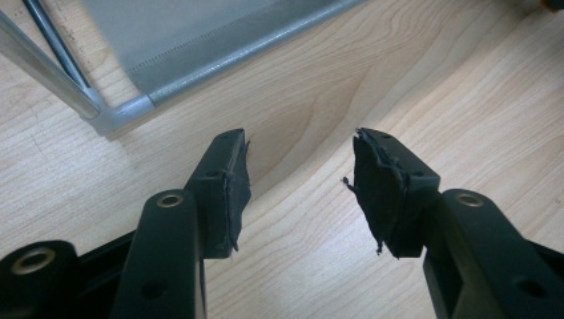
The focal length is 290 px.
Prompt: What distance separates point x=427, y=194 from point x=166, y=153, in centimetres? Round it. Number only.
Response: 15

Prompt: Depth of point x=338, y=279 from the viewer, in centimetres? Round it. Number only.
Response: 18

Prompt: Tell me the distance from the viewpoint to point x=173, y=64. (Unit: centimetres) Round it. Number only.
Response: 19

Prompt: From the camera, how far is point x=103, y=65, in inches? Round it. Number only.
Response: 7

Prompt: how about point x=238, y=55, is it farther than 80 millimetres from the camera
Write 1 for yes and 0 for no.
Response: 1

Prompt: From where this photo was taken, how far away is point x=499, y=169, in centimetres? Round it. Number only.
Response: 22

